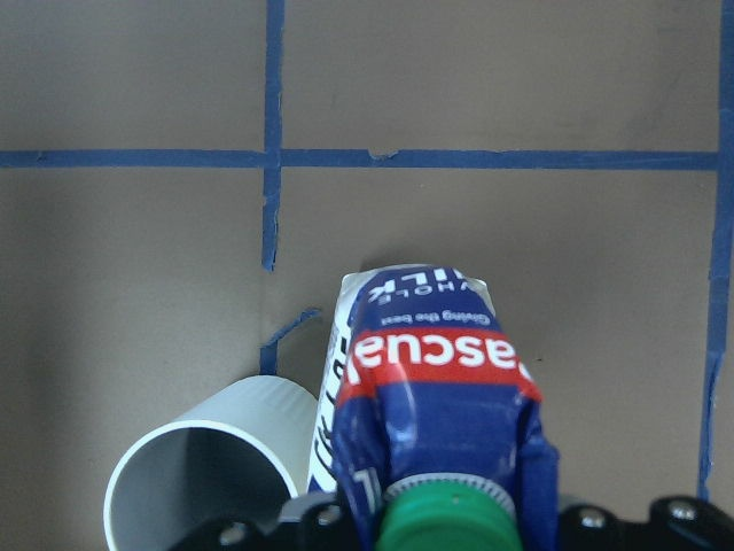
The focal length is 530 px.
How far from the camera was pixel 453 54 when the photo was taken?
0.290 m

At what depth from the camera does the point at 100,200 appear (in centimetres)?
31.1

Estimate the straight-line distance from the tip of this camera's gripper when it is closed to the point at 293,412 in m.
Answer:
0.111

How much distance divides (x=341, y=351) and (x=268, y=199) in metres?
0.145

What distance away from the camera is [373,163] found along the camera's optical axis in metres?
0.297

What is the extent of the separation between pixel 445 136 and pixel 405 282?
0.167m

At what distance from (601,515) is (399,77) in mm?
244

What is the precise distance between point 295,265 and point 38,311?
0.159 meters

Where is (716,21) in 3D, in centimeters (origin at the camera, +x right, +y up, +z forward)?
(18.2, 13.4, 27.8)

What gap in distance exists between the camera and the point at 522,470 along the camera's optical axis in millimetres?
113

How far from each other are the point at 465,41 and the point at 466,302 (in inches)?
8.04

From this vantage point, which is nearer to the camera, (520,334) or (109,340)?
(520,334)

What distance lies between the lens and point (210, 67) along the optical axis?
0.302 metres

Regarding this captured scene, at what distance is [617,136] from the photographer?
28.5 cm

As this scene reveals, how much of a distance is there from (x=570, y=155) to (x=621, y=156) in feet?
0.086

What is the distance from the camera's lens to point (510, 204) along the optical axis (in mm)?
291

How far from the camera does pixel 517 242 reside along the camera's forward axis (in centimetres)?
29.2

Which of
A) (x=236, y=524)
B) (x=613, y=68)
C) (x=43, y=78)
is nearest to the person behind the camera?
(x=236, y=524)

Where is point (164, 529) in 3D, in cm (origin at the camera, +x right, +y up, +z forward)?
(-9.3, -11.5, 24.1)

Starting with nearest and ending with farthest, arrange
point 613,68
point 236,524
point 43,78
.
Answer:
1. point 236,524
2. point 613,68
3. point 43,78

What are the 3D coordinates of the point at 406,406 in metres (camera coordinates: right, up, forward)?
(0.008, -0.027, 0.112)

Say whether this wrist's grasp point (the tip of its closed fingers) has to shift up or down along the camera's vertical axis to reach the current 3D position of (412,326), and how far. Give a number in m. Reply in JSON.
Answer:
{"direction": "up", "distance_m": 0.045}

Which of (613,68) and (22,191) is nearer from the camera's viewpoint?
(613,68)

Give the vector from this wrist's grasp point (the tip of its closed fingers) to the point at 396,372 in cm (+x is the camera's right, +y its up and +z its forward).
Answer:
(-0.6, 3.6, -4.4)

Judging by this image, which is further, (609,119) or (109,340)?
(109,340)

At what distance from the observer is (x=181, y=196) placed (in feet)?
1.006

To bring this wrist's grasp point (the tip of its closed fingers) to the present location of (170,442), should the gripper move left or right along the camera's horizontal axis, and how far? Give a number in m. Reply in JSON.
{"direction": "left", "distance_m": 0.106}
